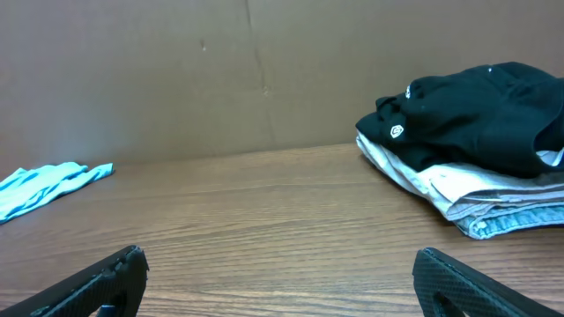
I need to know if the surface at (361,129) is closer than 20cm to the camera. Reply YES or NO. NO
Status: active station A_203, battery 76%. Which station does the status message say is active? The active station is A_203.
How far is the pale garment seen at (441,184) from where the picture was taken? Its depth is about 33.2cm.
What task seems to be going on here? Handling or sorting laundry.
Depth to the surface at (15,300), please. Close to 35.5cm.
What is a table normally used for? It gives people a flat, raised surface to put things on or work at.
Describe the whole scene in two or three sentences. A wooden surface stretches across the view in front of a plain, dull-coloured wall. On the right is a pile of fabric with a dark piece on top of white and blue ones, and a light blue and white cloth lies at the far left. Two dark gripper fingers reach in from the bottom corners.
